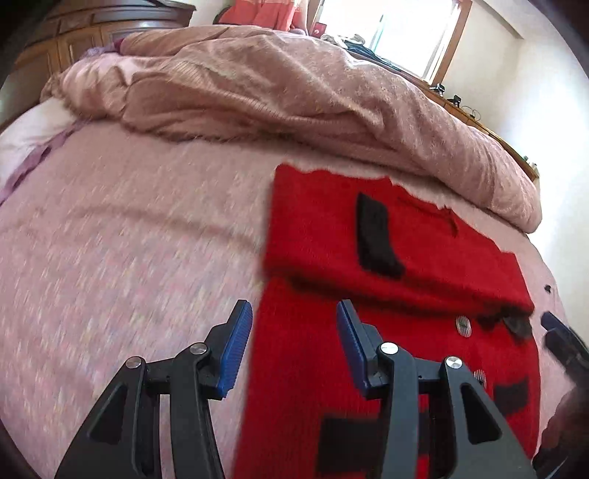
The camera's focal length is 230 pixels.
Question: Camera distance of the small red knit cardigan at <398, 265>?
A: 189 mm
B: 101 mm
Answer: A

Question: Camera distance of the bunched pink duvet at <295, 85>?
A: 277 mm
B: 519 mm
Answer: A

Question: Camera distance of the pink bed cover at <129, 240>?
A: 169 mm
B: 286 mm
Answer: A

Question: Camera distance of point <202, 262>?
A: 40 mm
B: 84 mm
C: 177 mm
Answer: C

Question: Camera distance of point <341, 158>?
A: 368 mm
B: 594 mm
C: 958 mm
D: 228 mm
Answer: A

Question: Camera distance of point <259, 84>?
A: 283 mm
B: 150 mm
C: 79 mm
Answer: A

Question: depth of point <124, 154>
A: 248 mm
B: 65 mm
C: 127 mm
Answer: A

